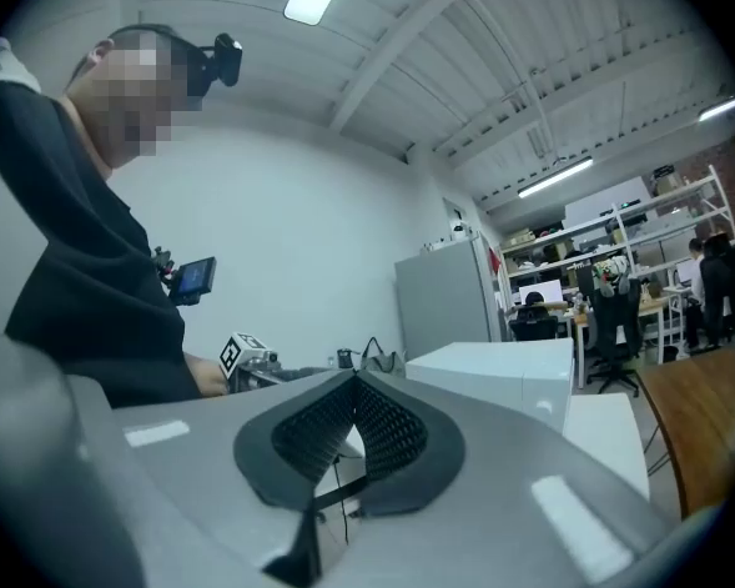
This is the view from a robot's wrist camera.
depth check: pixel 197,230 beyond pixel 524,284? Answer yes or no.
no
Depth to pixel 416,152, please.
about 1.6 m
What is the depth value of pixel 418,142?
about 1.6 m
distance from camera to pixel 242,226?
about 0.8 m
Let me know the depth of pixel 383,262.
about 1.3 m
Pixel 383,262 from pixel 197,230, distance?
about 1.1 m
